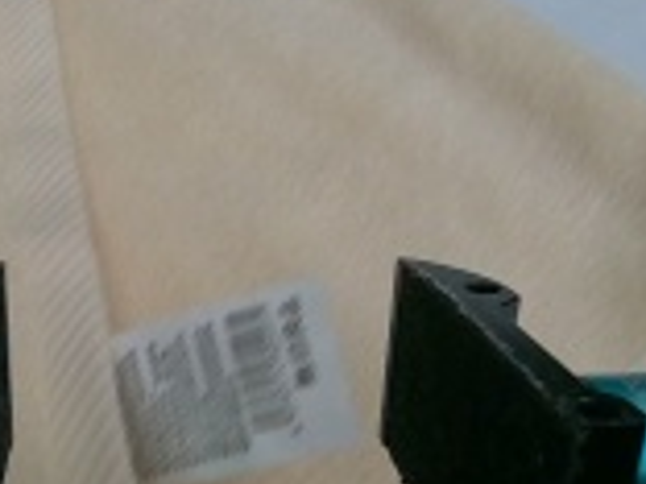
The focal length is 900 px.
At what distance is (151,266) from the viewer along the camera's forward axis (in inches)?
7.72

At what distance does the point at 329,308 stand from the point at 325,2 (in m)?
0.10

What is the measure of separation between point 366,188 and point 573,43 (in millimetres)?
74

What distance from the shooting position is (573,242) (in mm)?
214

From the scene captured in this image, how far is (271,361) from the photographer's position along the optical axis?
0.18m

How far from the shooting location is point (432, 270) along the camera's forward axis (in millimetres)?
114

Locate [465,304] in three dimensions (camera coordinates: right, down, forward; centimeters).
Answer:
(1.4, 0.7, 9.8)

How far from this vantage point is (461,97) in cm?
23.7

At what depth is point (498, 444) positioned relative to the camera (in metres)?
0.09

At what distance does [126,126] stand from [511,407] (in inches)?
6.07

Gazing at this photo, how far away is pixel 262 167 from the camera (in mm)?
217

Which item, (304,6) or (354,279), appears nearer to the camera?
(354,279)

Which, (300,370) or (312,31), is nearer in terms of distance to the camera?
(300,370)

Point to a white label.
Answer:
(233, 382)

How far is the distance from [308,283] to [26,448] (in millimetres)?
70

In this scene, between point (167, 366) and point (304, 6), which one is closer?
point (167, 366)

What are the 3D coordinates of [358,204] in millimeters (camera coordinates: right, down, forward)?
(7, -8, 214)

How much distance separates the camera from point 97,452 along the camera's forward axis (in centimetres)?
16.2
